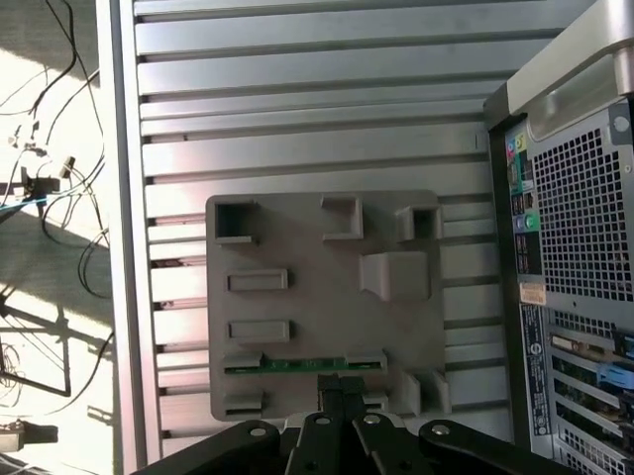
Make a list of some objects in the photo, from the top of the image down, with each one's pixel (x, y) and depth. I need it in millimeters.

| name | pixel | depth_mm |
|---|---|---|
| black cable | [86, 254] | 1193 |
| gray plastic tray | [301, 287] | 363 |
| green memory module | [331, 363] | 352 |

